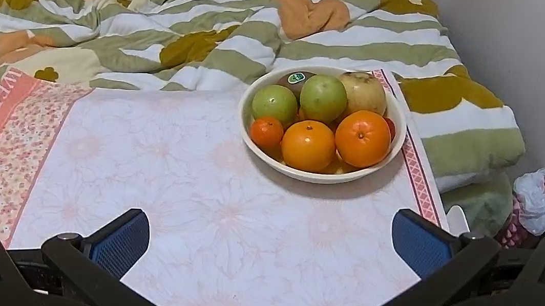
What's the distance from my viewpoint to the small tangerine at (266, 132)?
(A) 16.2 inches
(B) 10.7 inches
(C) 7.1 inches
A
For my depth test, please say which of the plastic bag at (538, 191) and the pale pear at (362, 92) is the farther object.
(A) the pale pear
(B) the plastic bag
B
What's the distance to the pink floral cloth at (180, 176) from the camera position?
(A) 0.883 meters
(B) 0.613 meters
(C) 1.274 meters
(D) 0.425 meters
D
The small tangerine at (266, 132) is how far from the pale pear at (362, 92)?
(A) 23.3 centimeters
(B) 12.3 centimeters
B
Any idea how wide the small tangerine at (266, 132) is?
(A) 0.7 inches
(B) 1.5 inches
B
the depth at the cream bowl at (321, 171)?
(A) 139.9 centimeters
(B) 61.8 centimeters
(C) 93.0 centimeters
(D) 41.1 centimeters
D
